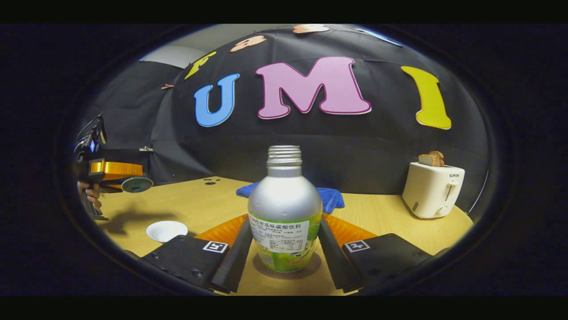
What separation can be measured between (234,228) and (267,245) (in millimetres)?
35

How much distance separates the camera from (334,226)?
4.31 inches

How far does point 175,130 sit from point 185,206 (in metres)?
0.522

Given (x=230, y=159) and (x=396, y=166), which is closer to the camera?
(x=396, y=166)

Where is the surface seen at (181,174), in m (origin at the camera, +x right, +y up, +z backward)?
(-0.650, -0.024, -0.649)

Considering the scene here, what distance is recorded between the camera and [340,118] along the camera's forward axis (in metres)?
0.368

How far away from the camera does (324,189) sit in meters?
0.459

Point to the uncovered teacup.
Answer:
(166, 230)

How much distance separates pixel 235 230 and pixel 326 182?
0.425 m

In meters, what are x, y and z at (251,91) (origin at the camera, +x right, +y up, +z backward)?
(-0.130, 0.354, -0.424)

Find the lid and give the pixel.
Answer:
(136, 184)

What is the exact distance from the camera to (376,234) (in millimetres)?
192

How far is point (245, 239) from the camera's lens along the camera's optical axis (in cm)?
9.9

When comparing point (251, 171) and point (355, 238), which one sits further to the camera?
point (251, 171)

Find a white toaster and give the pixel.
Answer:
(432, 188)

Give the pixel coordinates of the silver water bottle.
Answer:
(284,209)

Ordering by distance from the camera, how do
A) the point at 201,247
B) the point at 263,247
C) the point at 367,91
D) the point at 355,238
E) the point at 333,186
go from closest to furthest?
the point at 201,247
the point at 355,238
the point at 263,247
the point at 367,91
the point at 333,186

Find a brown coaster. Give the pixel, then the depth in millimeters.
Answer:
[258, 267], 137 millimeters

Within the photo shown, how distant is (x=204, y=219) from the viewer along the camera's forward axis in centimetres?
26.2

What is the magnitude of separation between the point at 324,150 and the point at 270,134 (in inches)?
8.02

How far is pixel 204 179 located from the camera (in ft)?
2.176

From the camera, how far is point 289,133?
1.480 feet
